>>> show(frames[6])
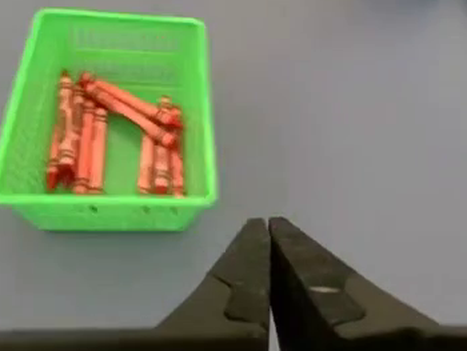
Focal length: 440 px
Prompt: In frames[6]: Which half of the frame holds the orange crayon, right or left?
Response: Left

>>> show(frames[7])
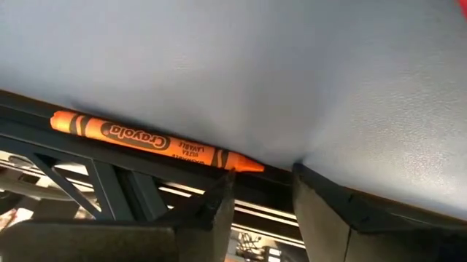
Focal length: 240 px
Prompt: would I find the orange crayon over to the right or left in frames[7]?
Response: Left

